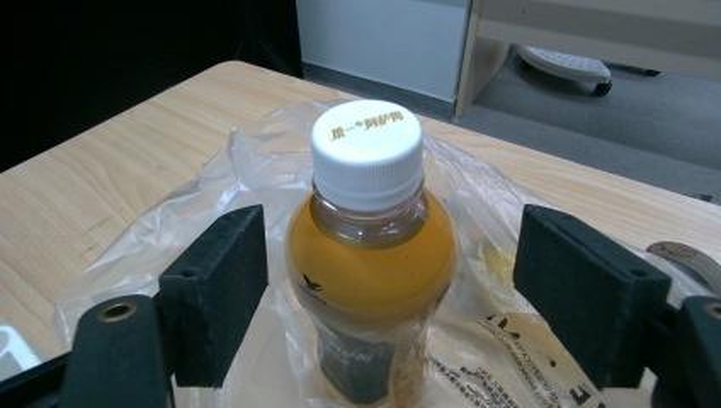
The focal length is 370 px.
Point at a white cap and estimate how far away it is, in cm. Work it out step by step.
Position in the image: (366, 143)
Opposite edges: (313, 155), (420, 155)
Size in the image = 420 - 313 = 107 px
True size ~ 2.7 cm
Depth = focal length * true size / size in the image = 370 * 2.7 / 107 = 9.3 cm
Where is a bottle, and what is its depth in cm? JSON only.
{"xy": [369, 238], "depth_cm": 10.4}
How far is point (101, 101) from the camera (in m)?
1.146
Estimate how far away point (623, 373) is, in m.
0.069
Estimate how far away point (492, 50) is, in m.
1.465
